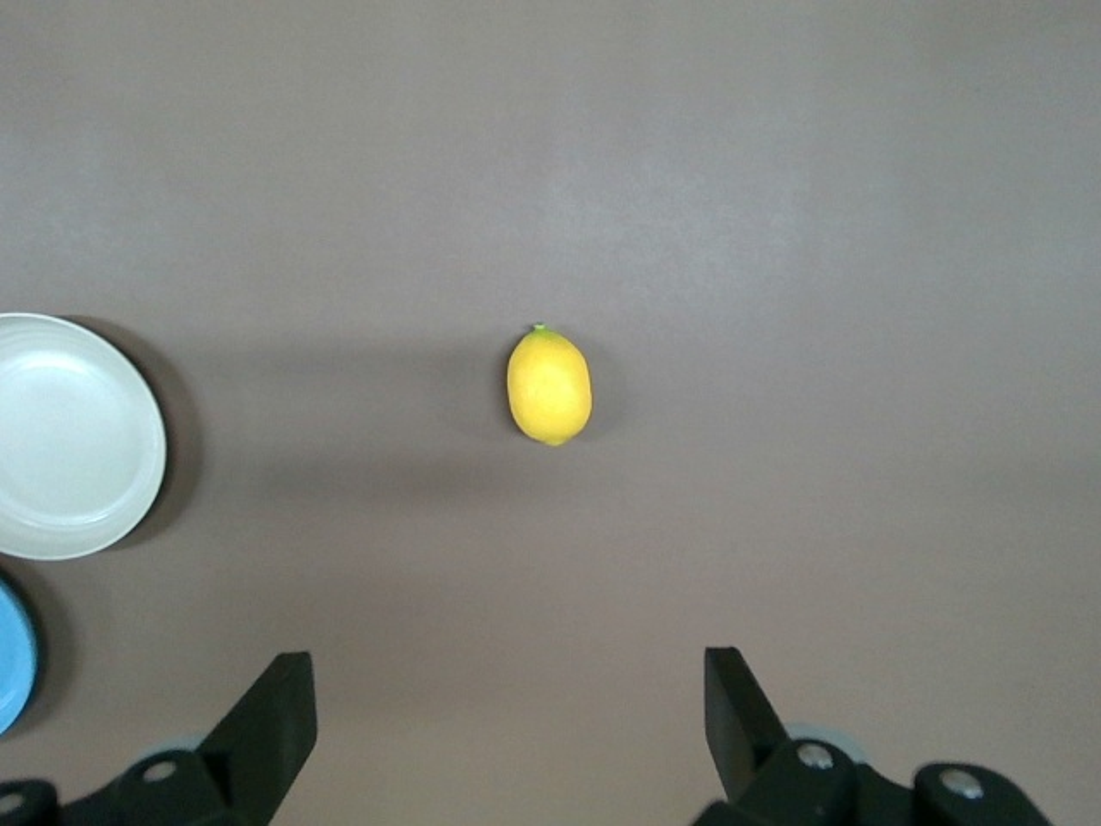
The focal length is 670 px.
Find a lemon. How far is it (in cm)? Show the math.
Location: (547, 370)
Edges: (549, 329), (549, 444)
Size in pixels = 444 - 329 = 115 px
Real size ~ 8.8 cm
Depth = focal length * real size / size in pixels = 670 * 8.8 / 115 = 51.3 cm
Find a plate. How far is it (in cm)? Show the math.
Location: (81, 425)
Edges: (83, 327), (83, 554)
Size in pixels = 554 - 327 = 227 px
Real size ~ 18.7 cm
Depth = focal length * real size / size in pixels = 670 * 18.7 / 227 = 55.2 cm
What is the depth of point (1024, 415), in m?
0.56
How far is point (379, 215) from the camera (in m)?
0.52
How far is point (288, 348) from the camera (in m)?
0.54
